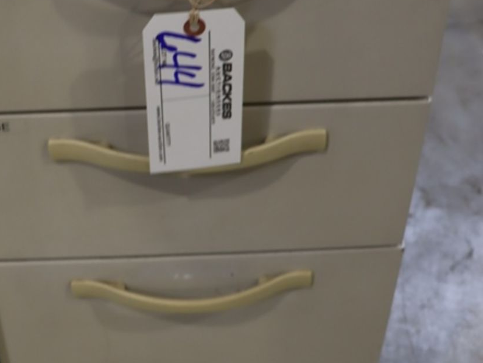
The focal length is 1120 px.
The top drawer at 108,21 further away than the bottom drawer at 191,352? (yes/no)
no
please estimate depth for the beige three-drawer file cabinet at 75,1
around 835 mm
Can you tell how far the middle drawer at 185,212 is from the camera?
around 958 mm
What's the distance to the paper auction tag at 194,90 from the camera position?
around 855 mm
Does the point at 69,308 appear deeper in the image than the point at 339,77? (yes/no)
yes
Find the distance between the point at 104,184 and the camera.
around 937 mm
